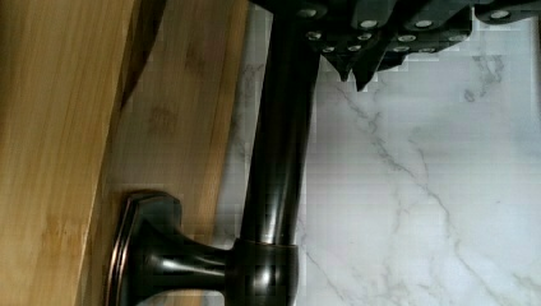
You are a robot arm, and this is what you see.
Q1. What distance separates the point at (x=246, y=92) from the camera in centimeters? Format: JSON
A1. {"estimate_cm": 22.9}

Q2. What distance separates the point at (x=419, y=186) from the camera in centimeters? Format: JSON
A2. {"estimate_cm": 21.2}

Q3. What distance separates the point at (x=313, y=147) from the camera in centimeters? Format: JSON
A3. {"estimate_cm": 22.3}

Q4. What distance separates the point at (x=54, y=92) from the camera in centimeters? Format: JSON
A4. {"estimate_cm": 11.2}

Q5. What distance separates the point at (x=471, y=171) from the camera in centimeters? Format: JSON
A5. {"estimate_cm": 20.9}

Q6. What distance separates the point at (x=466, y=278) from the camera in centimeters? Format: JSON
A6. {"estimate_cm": 20.1}

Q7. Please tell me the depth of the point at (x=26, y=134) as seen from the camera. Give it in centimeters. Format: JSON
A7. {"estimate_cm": 11.1}

